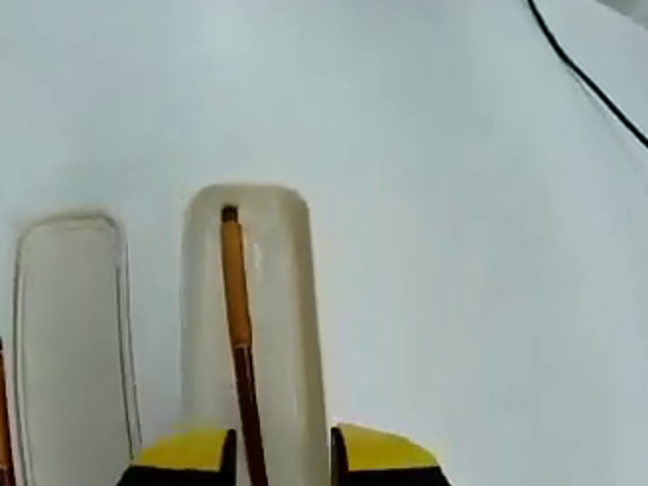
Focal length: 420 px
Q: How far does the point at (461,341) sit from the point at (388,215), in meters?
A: 0.075 meters
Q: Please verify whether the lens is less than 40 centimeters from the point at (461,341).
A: Yep
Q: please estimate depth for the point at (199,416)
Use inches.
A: 5.9 inches
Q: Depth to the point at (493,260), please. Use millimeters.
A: 222 millimeters
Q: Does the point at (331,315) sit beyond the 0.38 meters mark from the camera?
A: Nope
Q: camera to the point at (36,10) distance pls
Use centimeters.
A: 21.8 centimeters
